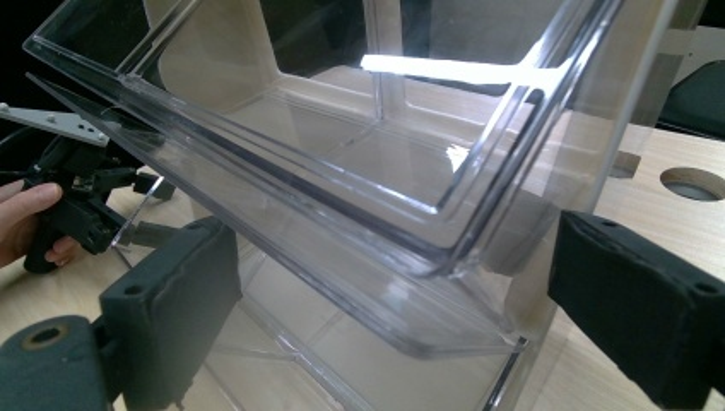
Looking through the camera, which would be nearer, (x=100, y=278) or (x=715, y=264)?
(x=715, y=264)

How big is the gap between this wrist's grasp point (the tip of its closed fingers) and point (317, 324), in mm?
194

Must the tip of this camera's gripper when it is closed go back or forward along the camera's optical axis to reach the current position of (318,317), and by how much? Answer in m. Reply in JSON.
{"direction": "forward", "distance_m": 0.174}

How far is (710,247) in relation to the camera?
0.285 meters

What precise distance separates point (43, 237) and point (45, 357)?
0.380 metres

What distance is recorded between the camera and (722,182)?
341 millimetres

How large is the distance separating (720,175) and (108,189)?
587 millimetres

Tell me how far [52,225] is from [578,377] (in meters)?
0.428

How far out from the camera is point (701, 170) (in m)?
0.353

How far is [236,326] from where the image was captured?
29.2cm

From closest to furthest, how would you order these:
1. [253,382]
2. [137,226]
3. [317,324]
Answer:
[253,382], [317,324], [137,226]

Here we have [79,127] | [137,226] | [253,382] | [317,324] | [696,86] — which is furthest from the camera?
[696,86]

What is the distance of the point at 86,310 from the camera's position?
32.8cm

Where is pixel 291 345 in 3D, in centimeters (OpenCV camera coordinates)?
(-5.2, 10.3, 27.2)

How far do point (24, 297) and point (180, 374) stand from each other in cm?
40.1

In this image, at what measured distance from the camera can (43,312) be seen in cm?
33.2

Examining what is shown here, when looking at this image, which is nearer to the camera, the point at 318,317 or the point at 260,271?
the point at 318,317

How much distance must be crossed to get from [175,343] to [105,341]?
1.1cm

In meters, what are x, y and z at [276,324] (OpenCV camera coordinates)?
(-0.066, 0.092, 0.288)

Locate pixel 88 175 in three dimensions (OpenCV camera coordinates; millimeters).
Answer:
(-252, -27, 339)

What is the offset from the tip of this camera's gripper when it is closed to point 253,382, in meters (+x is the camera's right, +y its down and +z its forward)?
(-0.083, 0.116, 0.143)

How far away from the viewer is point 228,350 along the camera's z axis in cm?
27.8

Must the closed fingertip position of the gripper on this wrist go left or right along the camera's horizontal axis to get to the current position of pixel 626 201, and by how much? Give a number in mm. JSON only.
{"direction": "right", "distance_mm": 231}

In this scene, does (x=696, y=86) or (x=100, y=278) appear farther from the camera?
(x=696, y=86)

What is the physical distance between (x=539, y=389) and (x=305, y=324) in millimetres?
164

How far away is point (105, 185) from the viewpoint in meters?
0.364

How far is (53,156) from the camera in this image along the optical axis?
1.012ft
